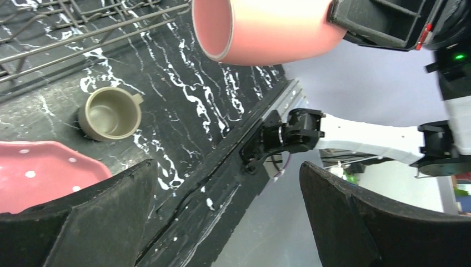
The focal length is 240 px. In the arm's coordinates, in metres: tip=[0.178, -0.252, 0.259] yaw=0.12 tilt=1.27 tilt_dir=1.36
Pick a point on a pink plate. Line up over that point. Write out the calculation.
Pink plate: pixel (39, 173)
Spot straight below the gripper: (90, 180)
Offset right in the image ≈ -0.062 m
Offset up in the image ≈ 0.001 m
Image right, in the arm's axes = (cos(yaw), sin(yaw)) = (cos(0.12), sin(0.12)) = (0.993, 0.120)
Image up, in the arm's axes = (-sin(yaw), cos(yaw)) = (-0.120, 0.993)
Move = offset right × image right + offset up × image up = -0.062 × (0.993, 0.120) + 0.001 × (-0.120, 0.993) = (-0.062, -0.006) m
Goal = tip + move = (0.178, -0.252) + (-0.062, -0.006) = (0.116, -0.258) m
Distance to move = √((-0.062)² + (-0.006)²) = 0.062 m
Lined up to begin with (within 0.02 m)? 0.062 ≥ 0.02, so no
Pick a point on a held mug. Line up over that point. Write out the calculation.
Held mug: pixel (267, 30)
Spot straight below the gripper: (90, 180)
Offset right in the image ≈ 0.005 m
Offset up in the image ≈ 0.084 m
Image right, in the arm's axes = (cos(yaw), sin(yaw)) = (cos(0.12), sin(0.12)) = (0.993, 0.120)
Image up, in the arm's axes = (-sin(yaw), cos(yaw)) = (-0.120, 0.993)
Move = offset right × image right + offset up × image up = 0.005 × (0.993, 0.120) + 0.084 × (-0.120, 0.993) = (-0.005, 0.084) m
Goal = tip + move = (0.178, -0.252) + (-0.005, 0.084) = (0.173, -0.168) m
Distance to move = √((-0.005)² + 0.084²) = 0.084 m
Lined up to begin with (within 0.02 m)? 0.084 ≥ 0.02, so no
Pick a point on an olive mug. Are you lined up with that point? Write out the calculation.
Olive mug: pixel (109, 114)
Spot straight below the gripper: (90, 180)
Offset right in the image ≈ 0.009 m
Offset up in the image ≈ 0.091 m
Image right, in the arm's axes = (cos(yaw), sin(yaw)) = (cos(0.12), sin(0.12)) = (0.993, 0.120)
Image up, in the arm's axes = (-sin(yaw), cos(yaw)) = (-0.120, 0.993)
Move = offset right × image right + offset up × image up = 0.009 × (0.993, 0.120) + 0.091 × (-0.120, 0.993) = (-0.002, 0.091) m
Goal = tip + move = (0.178, -0.252) + (-0.002, 0.091) = (0.176, -0.161) m
Distance to move = √((-0.002)² + 0.091²) = 0.091 m
Lined up (within 0.02 m)? 0.091 ≥ 0.02, so no
